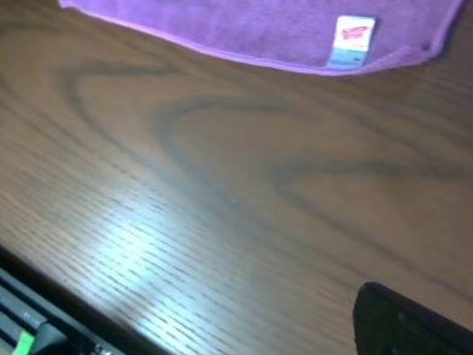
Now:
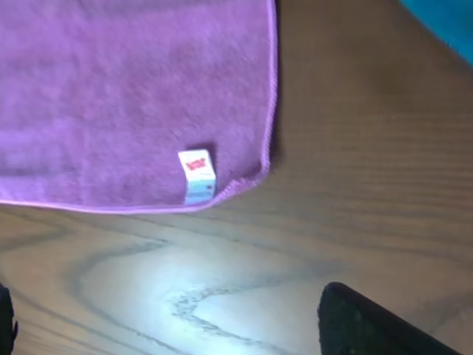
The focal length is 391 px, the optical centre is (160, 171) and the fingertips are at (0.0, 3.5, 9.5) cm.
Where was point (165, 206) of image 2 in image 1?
[300, 65]
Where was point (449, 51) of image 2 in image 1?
out of view
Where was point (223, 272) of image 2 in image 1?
[333, 150]
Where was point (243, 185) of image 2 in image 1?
[395, 65]
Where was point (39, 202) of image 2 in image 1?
[155, 31]
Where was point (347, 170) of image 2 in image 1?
out of view
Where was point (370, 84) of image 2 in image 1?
out of view
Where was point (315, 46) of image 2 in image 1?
out of view
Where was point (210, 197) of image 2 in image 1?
[357, 67]
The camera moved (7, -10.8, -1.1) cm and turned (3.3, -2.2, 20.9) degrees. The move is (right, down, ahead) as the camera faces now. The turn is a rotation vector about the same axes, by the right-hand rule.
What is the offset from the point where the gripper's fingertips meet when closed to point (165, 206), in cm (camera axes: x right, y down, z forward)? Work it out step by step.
Match in image 1: (300, 65)
Lens distortion: small
Corrected for the turn = (300, 65) rotated by (-3.3, 2.2, -20.9) degrees = (271, 42)
Shift in y = 42 - 206 = -164 px
Pixels from centre = 42 - 171 = -129 px
Depth = (focal length × move down - pixels from centre × move ahead) / shift = (391 × (-10.8) - (-129) × (-1.1)) / (-164) = (-4222.8 - 141.9) / (-164) = -4364.7 / (-164) = 26.6 cm
Right of the camera = (x - centre x) × depth / focal length = (165 - 160) × 26.6 / 391 = 0.3 cm
Down from the camera = (y - centre y) × depth / focal length = (206 - 171) × 26.6 / 391 = 2.4 cm
From the fingertips = (right, down, depth) - fingertips = (0.3, 2.4, 26.6) - (0.0, 3.5, 9.5) = (0.3, -1.1, 17.1) cm
Between the fingers? no
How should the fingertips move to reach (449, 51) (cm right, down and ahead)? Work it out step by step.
Match in image 1: out of view, so can't triangulate
Estimated depth ≈ 20.6 cm
Right of the camera ≈ 15.4 cm
Down from the camera ≈ -6.4 cm
From the fingertips = (right, down, depth) - fingertips = (15.4, -6.4, 20.6) - (0.0, 3.5, 9.5) = (15.4, -9.9, 11.1) cm
Between the fingers? no
